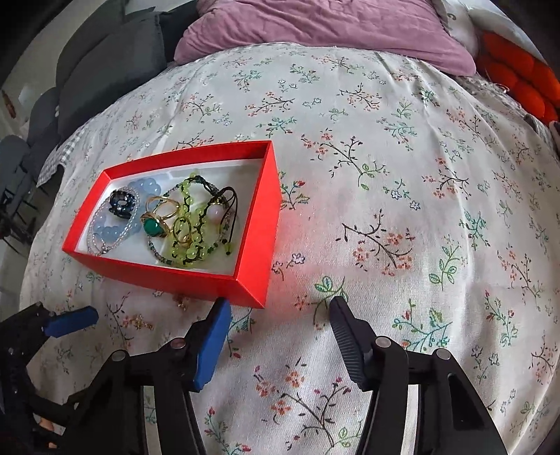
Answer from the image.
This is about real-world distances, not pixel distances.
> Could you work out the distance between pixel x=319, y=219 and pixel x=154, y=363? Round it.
Measured point to point, pixel x=319, y=219 and pixel x=154, y=363 are 13cm apart.
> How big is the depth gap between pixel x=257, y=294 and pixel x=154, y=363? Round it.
Pixel x=257, y=294 sits deeper in the scene than pixel x=154, y=363, by 5cm.
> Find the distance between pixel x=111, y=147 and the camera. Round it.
The estimated depth of pixel x=111, y=147 from the camera is 27cm.
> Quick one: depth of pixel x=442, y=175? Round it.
The distance from the camera to pixel x=442, y=175 comes out to 15cm.
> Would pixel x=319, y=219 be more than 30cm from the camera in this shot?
nope
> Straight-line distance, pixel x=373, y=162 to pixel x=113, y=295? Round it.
As the crow flies, pixel x=373, y=162 to pixel x=113, y=295 is 26cm.
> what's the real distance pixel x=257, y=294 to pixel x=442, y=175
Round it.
The vector from pixel x=257, y=294 to pixel x=442, y=175 has a length of 19cm.
